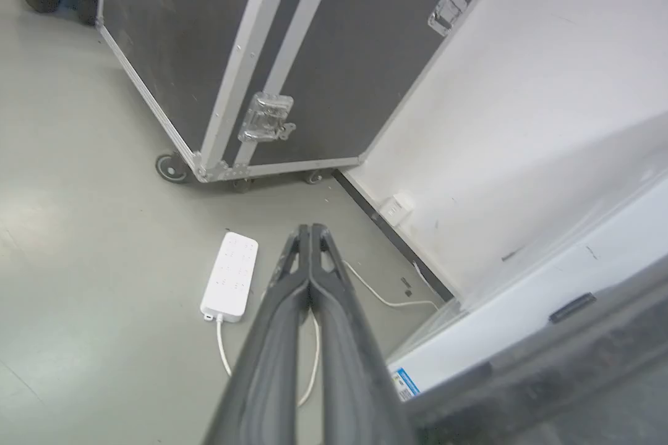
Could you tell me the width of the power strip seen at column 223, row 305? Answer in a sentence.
I'd say 9.6 centimetres.

